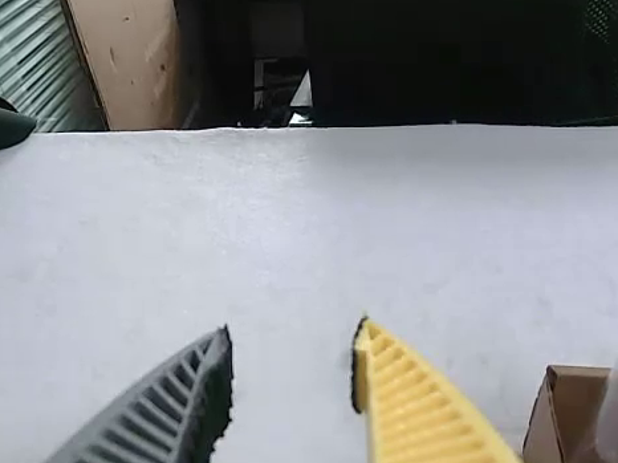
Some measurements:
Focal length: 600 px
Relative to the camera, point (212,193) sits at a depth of 39.9 cm.
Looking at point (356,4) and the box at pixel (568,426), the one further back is point (356,4).
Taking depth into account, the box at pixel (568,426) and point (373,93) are 42.2 cm apart.
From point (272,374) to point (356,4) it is 36.6 cm.
